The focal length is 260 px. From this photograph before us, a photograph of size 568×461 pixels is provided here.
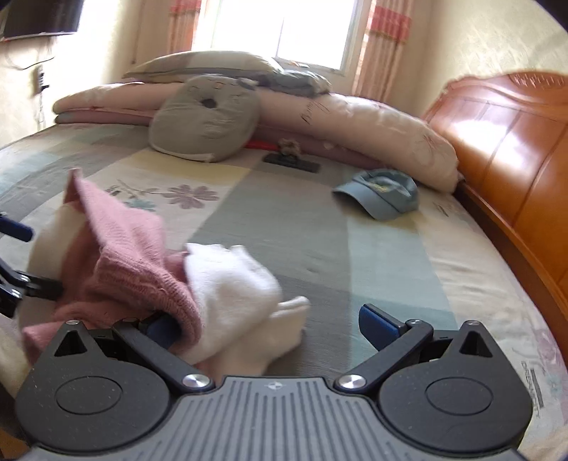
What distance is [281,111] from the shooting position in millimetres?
758

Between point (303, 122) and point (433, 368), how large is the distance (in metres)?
0.82

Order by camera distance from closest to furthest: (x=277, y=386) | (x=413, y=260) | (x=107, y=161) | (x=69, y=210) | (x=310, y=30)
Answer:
(x=277, y=386) < (x=69, y=210) < (x=413, y=260) < (x=107, y=161) < (x=310, y=30)

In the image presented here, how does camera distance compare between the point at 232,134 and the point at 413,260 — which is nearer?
the point at 413,260

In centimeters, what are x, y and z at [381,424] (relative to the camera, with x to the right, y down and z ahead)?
(2.2, 3.8, 4.2)

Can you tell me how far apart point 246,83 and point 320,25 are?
202.4 centimetres

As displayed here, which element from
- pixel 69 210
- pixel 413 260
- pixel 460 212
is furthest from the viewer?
pixel 460 212

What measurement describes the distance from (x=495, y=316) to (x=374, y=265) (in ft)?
0.81

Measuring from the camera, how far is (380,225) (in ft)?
1.71

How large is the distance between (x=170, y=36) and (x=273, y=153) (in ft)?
7.60

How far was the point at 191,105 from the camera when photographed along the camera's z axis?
685 mm

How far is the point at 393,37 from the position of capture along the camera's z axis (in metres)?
1.61

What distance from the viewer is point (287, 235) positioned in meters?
0.43

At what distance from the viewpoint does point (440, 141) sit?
76.8 centimetres

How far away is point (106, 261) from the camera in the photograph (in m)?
0.13

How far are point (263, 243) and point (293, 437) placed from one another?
0.36 meters

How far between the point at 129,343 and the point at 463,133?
1.32 meters

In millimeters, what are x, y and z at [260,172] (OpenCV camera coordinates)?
(-35, -174, 635)

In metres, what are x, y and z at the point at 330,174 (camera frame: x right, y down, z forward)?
(0.155, -0.192, 0.709)

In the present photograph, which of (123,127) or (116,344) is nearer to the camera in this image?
(116,344)

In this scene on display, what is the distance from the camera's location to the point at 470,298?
358 millimetres

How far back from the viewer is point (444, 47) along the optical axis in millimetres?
1285

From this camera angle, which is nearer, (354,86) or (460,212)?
(460,212)
